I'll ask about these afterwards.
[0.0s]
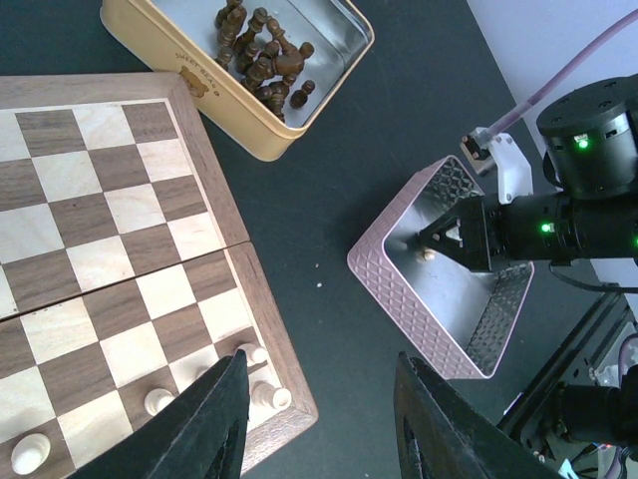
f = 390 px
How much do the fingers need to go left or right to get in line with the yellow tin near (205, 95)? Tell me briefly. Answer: Should be 9.7 centimeters to the left.
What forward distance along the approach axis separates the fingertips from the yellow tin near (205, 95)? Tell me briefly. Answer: Something like 25.8 centimeters.
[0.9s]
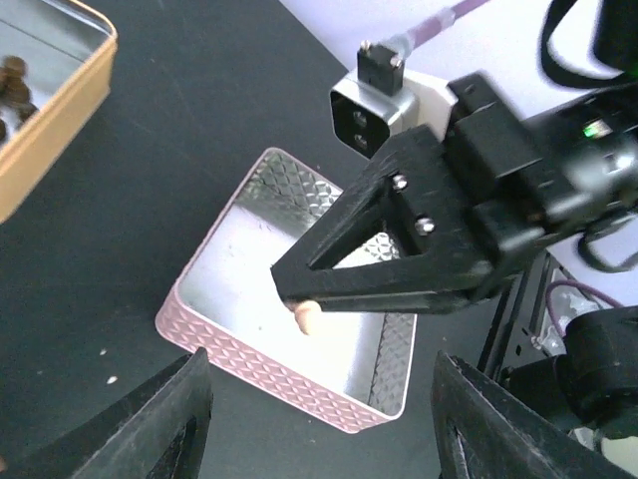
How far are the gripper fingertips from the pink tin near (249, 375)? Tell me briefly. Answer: 17.9 centimeters.
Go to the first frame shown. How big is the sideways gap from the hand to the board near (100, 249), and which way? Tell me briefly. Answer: Close to 13.8 centimeters to the left.
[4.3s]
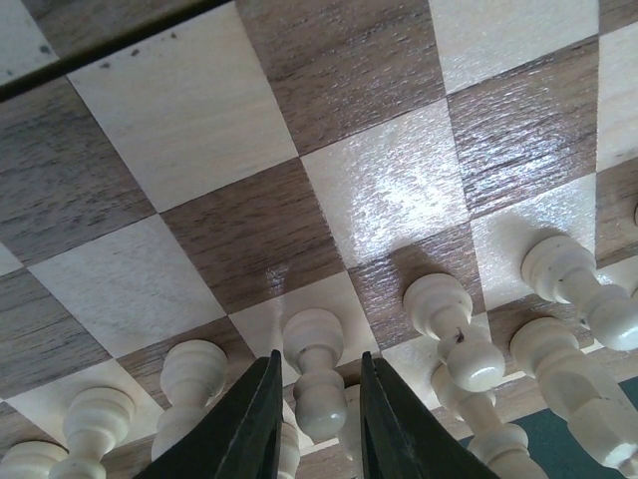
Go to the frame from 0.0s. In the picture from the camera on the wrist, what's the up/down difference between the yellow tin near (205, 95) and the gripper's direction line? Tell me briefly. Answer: Target offset 4.3 centimeters up.
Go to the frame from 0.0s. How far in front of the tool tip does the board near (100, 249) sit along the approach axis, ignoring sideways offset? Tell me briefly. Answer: Roughly 13.9 centimeters.
